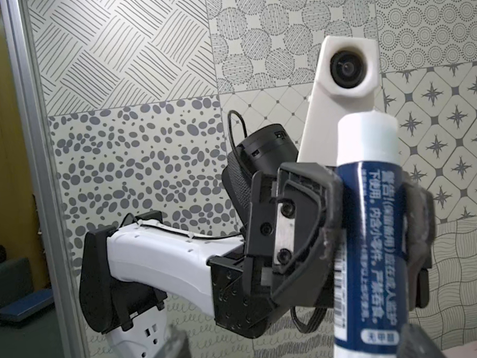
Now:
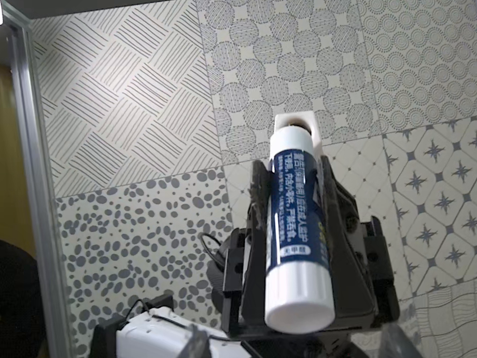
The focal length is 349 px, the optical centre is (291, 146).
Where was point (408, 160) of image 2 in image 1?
[406, 101]
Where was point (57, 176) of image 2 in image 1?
[49, 94]
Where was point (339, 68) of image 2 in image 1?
[343, 0]
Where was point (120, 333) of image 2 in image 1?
[109, 239]
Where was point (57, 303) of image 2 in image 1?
[53, 219]
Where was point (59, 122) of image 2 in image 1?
[49, 38]
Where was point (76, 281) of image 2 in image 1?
[72, 199]
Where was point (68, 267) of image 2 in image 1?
[62, 185]
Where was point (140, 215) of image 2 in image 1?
[134, 138]
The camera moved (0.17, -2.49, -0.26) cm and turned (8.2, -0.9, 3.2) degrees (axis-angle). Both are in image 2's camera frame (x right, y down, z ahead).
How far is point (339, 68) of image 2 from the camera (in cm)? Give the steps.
In image 1: (343, 0)
Lens distortion: small, but non-square pixels can throw off triangulation
Estimated depth: about 75.7 cm
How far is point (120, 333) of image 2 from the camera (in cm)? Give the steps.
In image 1: (109, 239)
Lens distortion: small, but non-square pixels can throw off triangulation
Estimated depth: about 37.1 cm
